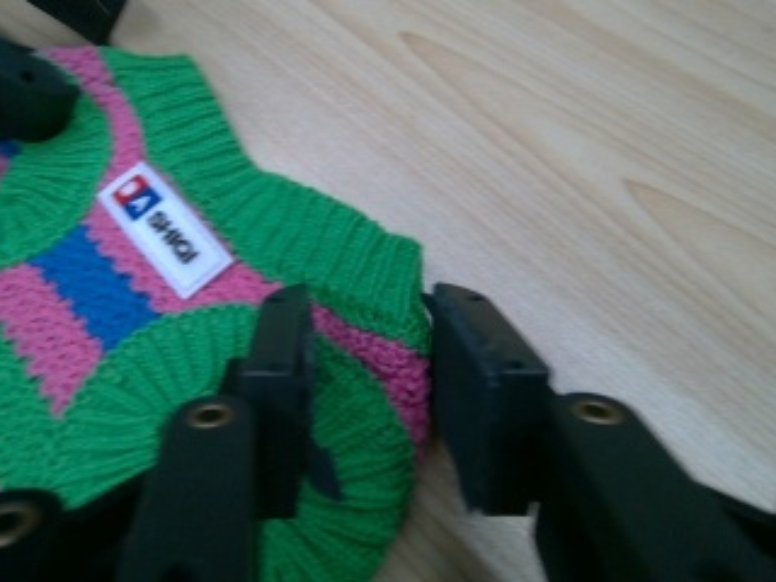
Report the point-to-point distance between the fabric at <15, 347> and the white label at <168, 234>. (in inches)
1.6 in
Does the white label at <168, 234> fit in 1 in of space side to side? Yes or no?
yes
